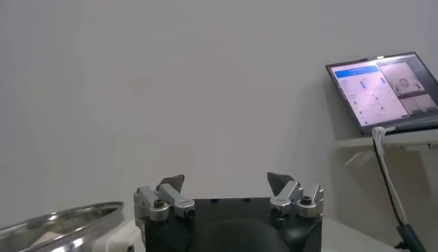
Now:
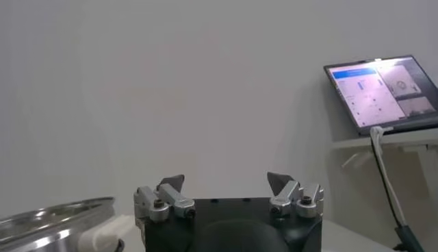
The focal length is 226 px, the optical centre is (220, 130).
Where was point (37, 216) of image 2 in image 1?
[50, 219]
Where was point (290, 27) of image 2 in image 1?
[292, 26]
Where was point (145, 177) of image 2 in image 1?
[151, 179]
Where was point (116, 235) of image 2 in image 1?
[127, 242]
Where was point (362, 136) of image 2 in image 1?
[364, 135]
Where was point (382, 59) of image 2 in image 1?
[385, 56]
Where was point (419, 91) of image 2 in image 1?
[422, 88]
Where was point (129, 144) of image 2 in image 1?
[134, 146]
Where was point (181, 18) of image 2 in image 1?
[183, 19]
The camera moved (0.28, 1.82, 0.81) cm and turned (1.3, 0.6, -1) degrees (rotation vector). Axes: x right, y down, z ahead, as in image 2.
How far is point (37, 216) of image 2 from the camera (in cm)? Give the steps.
Match in image 1: (50, 219)
Lens distortion: small
Corrected for the turn = (50, 219) rotated by (-1.3, -0.6, 1) degrees = (43, 223)
Disparity in y = 223 - 216 = 7 px, too small to triangulate
Depth ≈ 42.2 cm
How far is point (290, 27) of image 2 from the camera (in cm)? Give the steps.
Match in image 1: (292, 26)
Lens distortion: small
Corrected for the turn = (292, 26) rotated by (-1.3, -0.6, 1) degrees = (290, 34)
Disparity in y = 34 - 27 = 7 px, too small to triangulate
Depth ≈ 73.8 cm
